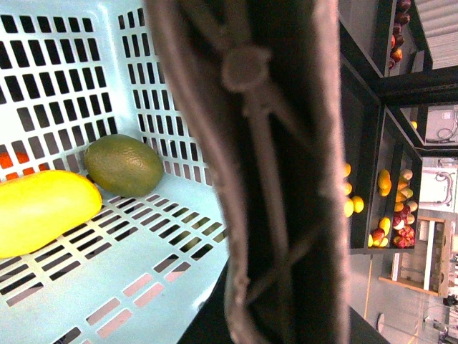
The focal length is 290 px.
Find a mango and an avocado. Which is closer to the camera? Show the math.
Mango: pixel (43, 212), depth ≈ 22.8 cm
Avocado: pixel (123, 165), depth ≈ 27.8 cm
Depths: 22.8 < 27.8
Closer: mango
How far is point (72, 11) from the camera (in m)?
0.251
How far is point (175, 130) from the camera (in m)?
0.287
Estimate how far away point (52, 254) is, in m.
0.253
